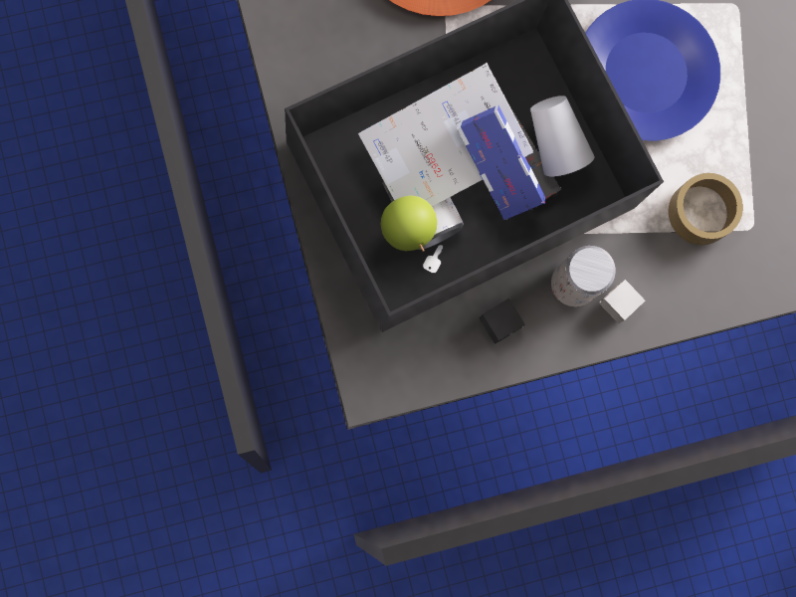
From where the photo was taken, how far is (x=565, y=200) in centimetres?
200.7

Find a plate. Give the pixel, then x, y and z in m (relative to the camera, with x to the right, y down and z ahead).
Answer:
[658, 65], at (0.374, -0.335, 2.044)

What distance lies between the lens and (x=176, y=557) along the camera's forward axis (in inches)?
98.23

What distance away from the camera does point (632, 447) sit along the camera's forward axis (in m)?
2.577

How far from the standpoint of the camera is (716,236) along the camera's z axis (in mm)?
1967

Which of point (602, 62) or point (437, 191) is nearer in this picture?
point (437, 191)

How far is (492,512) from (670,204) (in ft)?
1.714

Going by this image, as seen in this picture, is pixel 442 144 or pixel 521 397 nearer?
pixel 442 144

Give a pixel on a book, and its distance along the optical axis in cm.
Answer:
(433, 139), 188.5 cm

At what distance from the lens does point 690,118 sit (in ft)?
6.637

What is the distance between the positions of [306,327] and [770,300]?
0.890 meters

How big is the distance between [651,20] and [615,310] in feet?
1.417

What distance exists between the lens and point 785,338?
103.34 inches

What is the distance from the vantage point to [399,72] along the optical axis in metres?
1.911

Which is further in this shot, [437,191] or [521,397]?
[521,397]

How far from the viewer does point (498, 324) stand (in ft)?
6.349

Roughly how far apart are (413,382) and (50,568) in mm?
888

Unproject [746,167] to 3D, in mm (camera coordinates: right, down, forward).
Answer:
(499, -187, 2034)

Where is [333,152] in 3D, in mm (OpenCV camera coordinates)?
(-90, -204, 1994)
